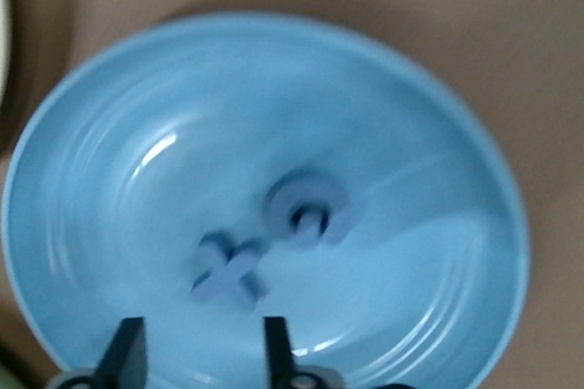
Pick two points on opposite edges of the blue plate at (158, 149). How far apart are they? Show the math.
True size ~ 19.2 cm
Opposite edges: (13, 286), (507, 167)
Apparent size = sqrt((507 - 13)**2 + (286 - 167)**2) = 508 px
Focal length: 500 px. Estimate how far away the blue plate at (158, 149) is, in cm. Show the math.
Depth = focal length * true size / apparent size = 500 * 19.2 / 508 = 18.9 cm
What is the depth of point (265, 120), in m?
0.18
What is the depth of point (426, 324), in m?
0.20
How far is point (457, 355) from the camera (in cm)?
19.1
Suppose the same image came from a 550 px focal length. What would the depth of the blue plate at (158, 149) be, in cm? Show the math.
Depth = focal length * true size / apparent size = 550 * 19.2 / 508 = 20.8 cm
